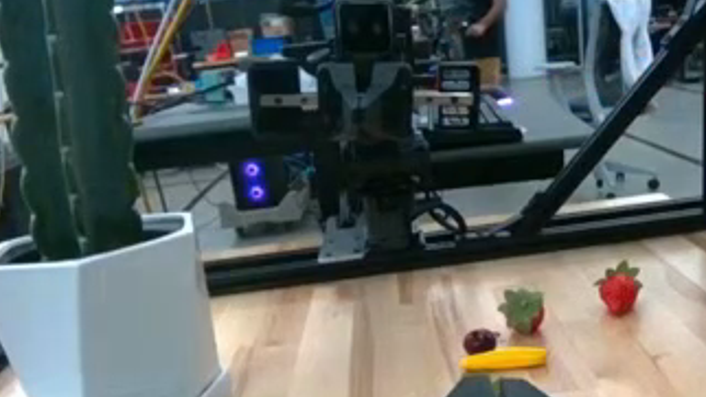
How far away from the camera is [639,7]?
3.385 meters

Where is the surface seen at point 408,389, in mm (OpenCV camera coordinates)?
(40, 135, 491)

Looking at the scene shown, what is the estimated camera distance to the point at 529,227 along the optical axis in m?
0.744

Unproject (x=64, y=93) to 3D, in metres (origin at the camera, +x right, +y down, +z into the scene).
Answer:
(-0.162, -0.058, 0.431)

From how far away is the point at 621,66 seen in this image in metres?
3.362

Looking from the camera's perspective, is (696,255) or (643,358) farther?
(696,255)

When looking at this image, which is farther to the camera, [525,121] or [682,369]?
[525,121]

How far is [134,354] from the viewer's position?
44.6cm

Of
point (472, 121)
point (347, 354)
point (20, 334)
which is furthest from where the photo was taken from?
point (472, 121)

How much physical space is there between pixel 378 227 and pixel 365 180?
0.052 meters

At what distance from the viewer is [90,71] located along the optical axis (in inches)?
17.08

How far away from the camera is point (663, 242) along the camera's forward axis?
28.00 inches

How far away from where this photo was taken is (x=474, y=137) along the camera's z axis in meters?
1.031

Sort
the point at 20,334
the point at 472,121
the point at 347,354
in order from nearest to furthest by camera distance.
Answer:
the point at 20,334, the point at 347,354, the point at 472,121

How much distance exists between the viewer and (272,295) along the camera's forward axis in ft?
2.373

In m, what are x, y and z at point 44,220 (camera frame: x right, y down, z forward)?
(-0.185, 0.015, 0.453)

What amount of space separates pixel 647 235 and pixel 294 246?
38.8 centimetres

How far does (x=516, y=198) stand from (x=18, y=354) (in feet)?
2.271

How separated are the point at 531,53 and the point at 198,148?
3.492 m

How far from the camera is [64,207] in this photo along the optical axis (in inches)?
17.65

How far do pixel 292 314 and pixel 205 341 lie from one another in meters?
0.177

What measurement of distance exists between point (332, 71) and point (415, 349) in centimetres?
22.8

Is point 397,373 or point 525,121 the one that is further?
point 525,121
